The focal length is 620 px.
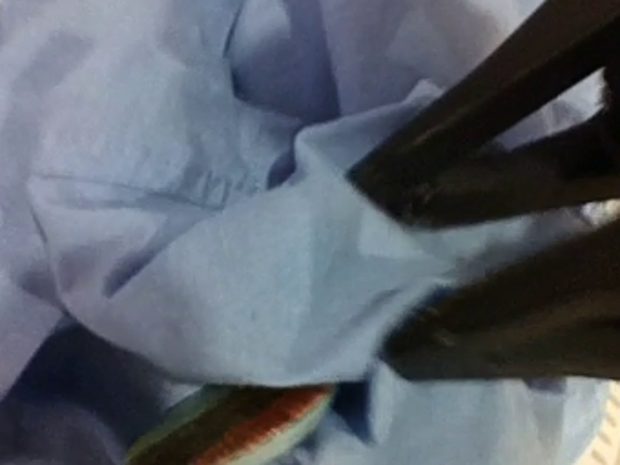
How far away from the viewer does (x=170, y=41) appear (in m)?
0.131

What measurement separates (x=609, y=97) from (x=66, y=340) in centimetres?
12.0

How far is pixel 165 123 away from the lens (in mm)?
121

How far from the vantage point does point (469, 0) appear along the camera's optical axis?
150 millimetres

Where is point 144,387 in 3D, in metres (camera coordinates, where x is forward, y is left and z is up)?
(0.118, 0.033, -0.030)

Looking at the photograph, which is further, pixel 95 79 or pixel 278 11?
pixel 278 11

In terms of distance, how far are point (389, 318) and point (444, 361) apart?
0.012 m

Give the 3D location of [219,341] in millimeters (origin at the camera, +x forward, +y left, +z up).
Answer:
(86, 13, -15)

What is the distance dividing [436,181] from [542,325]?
42mm

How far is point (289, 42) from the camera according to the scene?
0.489 ft

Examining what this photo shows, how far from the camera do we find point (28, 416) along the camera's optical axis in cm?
11.3

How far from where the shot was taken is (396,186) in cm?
10.9

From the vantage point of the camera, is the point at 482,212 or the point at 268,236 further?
the point at 482,212

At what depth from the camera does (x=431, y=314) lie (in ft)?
0.295

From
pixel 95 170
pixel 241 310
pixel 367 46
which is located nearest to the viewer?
pixel 241 310

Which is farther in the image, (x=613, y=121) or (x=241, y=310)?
(x=613, y=121)

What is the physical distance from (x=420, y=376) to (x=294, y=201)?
1.38 inches

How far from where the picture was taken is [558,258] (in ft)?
0.260

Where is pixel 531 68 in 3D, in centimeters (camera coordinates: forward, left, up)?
(9.4, -3.6, 2.7)

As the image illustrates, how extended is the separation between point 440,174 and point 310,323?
4.3cm

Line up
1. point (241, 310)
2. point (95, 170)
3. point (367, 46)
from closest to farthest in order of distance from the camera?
point (241, 310)
point (95, 170)
point (367, 46)

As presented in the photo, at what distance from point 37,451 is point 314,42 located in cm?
11.0

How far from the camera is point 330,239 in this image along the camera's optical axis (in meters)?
0.100
